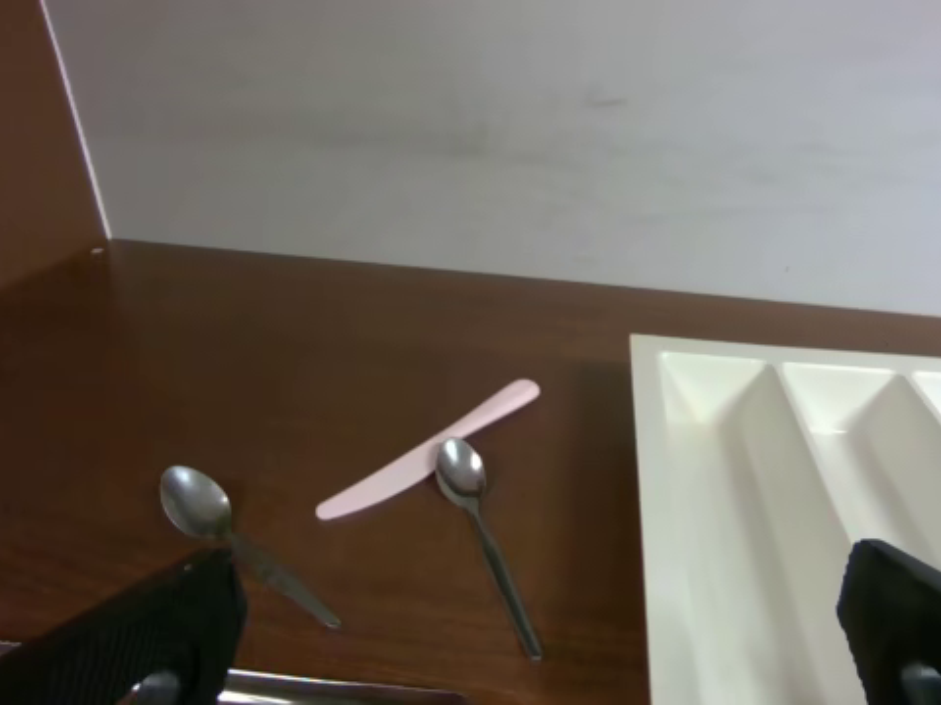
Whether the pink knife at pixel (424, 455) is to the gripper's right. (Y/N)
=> N
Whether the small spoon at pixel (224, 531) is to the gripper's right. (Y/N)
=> N
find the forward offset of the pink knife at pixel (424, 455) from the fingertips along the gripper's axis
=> Around 245 mm
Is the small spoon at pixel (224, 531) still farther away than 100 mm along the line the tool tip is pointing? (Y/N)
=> Y
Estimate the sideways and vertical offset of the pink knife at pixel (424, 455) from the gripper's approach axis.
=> Left 74 mm and down 150 mm
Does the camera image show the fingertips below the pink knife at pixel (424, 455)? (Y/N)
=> Y
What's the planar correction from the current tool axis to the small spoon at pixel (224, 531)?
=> Left 165 mm and down 152 mm
